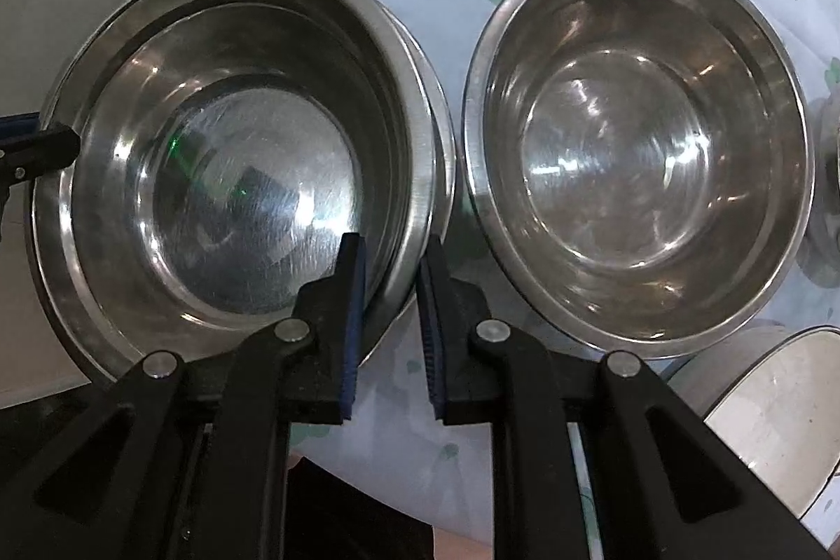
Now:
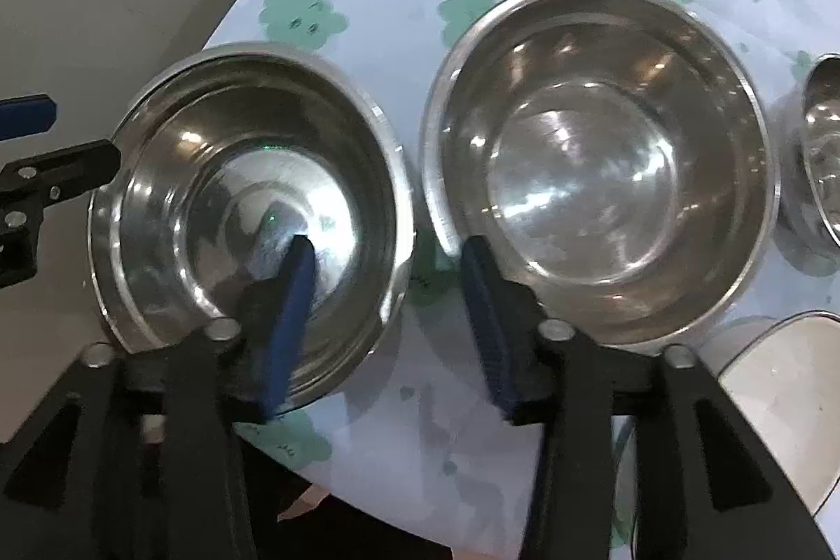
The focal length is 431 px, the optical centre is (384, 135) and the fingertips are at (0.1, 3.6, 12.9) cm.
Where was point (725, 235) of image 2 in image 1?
[757, 234]
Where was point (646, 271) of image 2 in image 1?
[671, 261]
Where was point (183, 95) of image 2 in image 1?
[172, 9]
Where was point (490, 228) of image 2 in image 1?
[520, 199]
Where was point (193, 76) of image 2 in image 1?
out of view
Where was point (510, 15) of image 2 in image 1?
out of view
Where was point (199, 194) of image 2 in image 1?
[175, 136]
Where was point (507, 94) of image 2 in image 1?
[550, 56]
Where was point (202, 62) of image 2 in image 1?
out of view
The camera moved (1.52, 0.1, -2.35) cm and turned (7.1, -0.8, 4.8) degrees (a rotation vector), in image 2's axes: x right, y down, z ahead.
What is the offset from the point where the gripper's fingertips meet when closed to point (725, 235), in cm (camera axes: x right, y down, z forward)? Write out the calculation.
In image 1: (757, 234)
Lens distortion: too large to triangulate
Depth by eye ~ 15.6 cm
Right of the camera ~ 16.6 cm
Down from the camera ~ 4.9 cm
From the fingertips = (right, down, depth) - fingertips = (16.6, 4.9, 15.6) - (0.1, 3.6, 12.9) = (16.5, 1.3, 2.7) cm
Would the fingertips close on that exact spot? no
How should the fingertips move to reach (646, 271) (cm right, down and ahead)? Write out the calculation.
In image 1: (671, 261)
Lens distortion: too large to triangulate
Depth by eye ~ 18.7 cm
Right of the camera ~ 13.7 cm
Down from the camera ~ 7.1 cm
From the fingertips = (right, down, depth) - fingertips = (13.7, 7.1, 18.7) - (0.1, 3.6, 12.9) = (13.6, 3.5, 5.8) cm
Would the fingertips close on that exact spot? no
